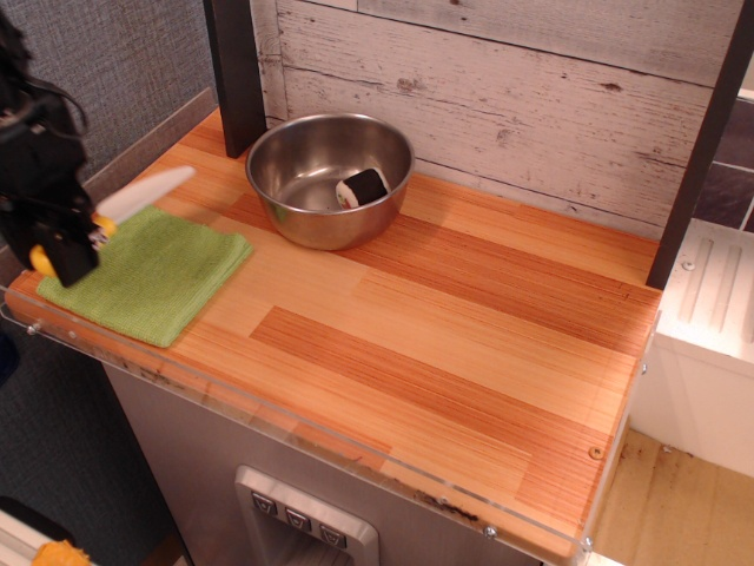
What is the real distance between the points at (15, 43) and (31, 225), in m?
0.12
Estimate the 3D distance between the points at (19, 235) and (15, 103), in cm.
9.2
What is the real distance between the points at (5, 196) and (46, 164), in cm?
2.8
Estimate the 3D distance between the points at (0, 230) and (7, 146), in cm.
7.4
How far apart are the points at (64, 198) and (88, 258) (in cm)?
5.8
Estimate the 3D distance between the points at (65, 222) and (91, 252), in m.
0.04
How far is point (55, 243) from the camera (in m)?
0.40
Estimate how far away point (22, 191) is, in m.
0.39
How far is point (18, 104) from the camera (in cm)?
37.1
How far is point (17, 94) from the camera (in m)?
0.38
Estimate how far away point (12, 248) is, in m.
0.43
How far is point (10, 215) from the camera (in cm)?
42.1
